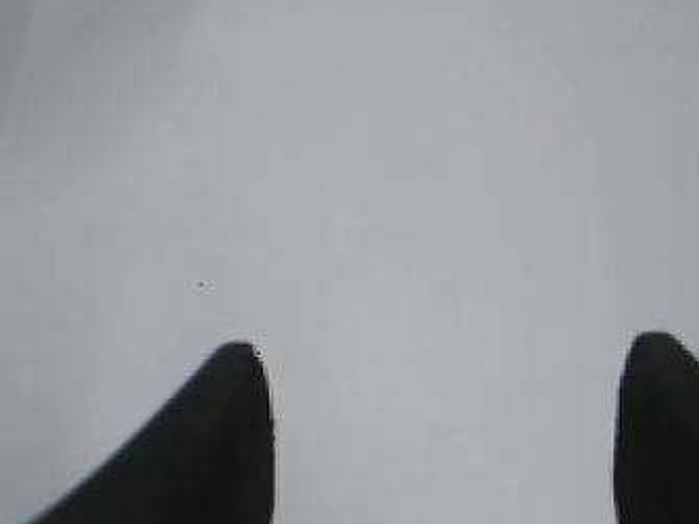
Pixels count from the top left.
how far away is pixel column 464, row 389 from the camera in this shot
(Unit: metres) About 0.354 metres
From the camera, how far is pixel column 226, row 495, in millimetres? About 102 millimetres
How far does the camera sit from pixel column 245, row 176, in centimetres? About 41.8 centimetres
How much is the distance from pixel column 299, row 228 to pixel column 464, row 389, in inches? About 3.7 inches
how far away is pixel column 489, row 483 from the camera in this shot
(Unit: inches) About 13.2 inches
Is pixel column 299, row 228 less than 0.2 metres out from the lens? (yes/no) No
